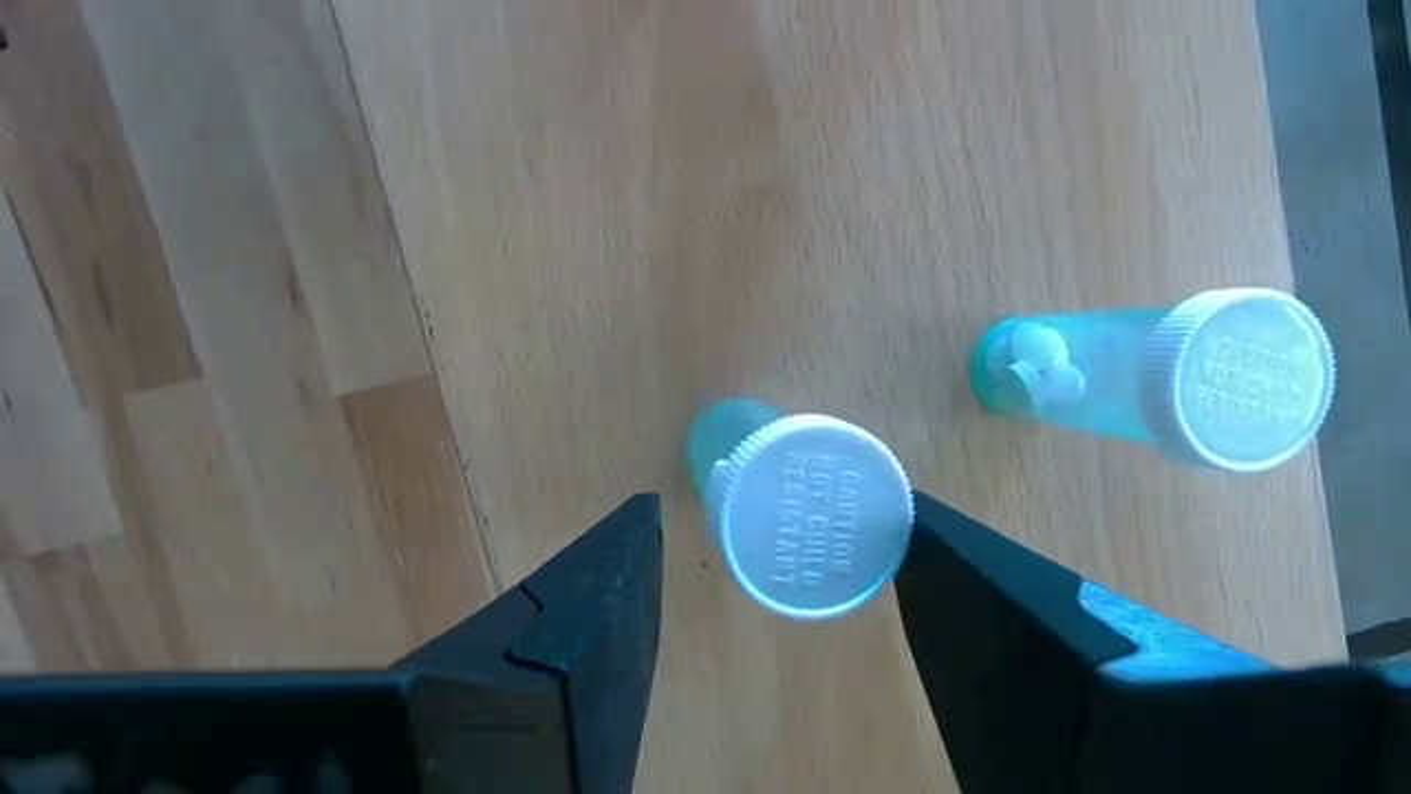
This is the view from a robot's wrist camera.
Prompt: If paper is unrolled rightward across the image from beyond both, which of the white cap @ (810, 488) or the teal medicine bottle @ (1198, 378) vanishes under it first?
Response: the white cap

Prompt: When passing the teal medicine bottle @ (1198, 378) over to the white cap @ (810, 488), does the object travel leftward in the photo?
Response: yes

